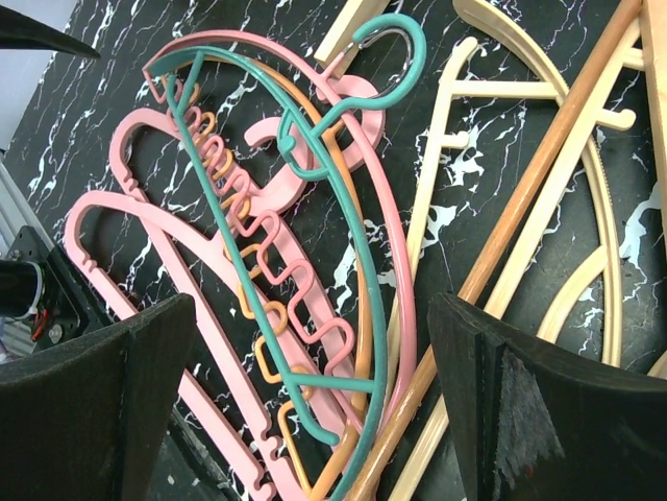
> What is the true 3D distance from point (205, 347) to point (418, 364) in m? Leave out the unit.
0.177
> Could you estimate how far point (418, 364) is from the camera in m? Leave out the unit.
0.243
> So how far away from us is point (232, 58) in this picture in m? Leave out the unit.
0.328
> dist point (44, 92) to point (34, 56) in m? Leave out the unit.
0.066
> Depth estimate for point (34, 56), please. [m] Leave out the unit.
0.579
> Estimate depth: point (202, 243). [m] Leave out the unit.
0.333
